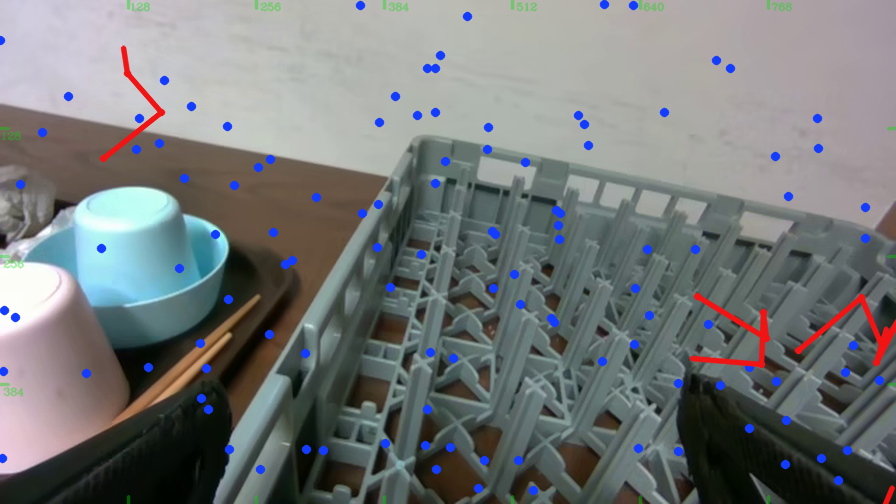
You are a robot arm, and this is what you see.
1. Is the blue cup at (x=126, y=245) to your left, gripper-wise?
yes
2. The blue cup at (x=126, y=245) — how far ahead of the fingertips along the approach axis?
17.2 cm
